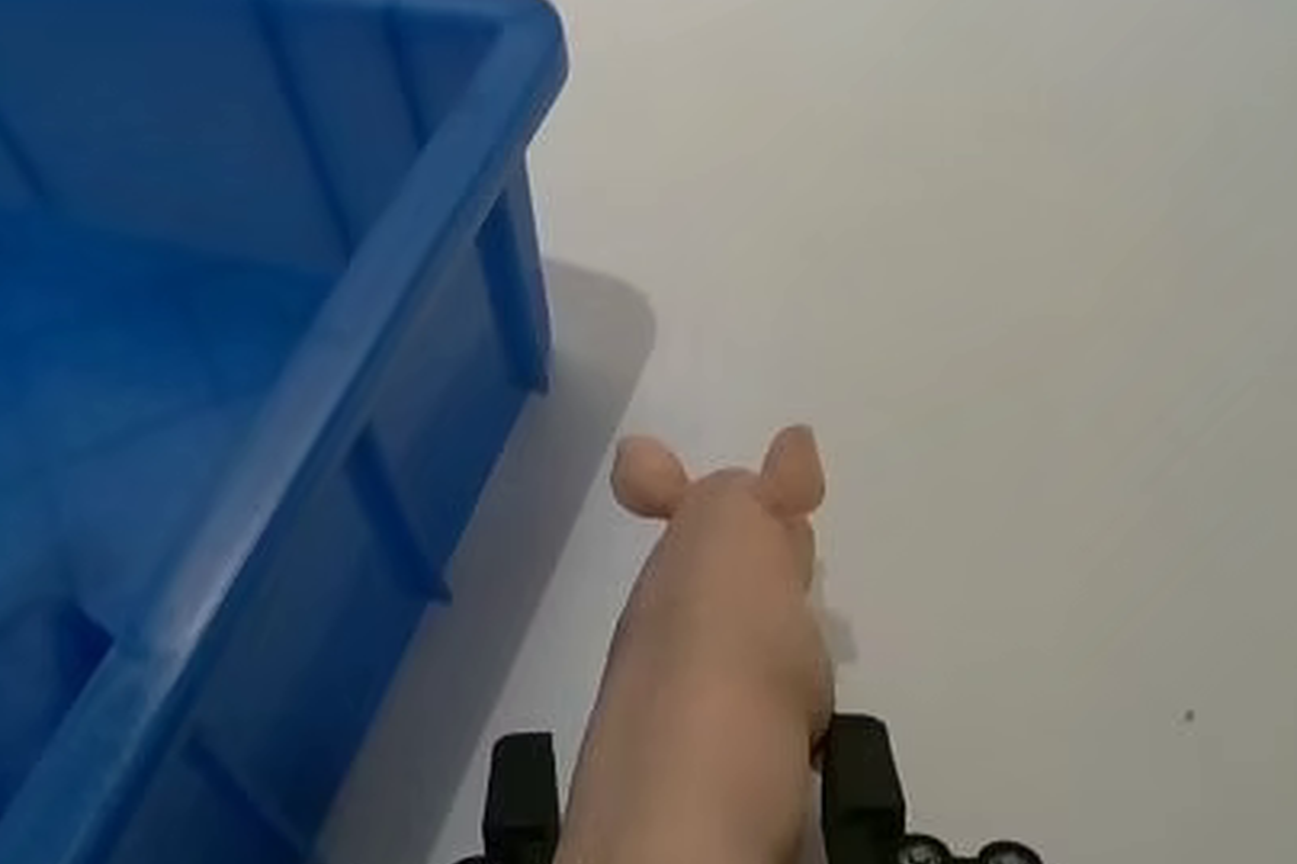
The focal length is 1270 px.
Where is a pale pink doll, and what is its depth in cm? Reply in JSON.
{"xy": [707, 711], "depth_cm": 15.6}
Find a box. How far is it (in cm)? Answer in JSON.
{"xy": [117, 326], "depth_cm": 25.4}
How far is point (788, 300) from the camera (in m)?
0.255
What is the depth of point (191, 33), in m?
0.216
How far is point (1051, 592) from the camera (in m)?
0.213
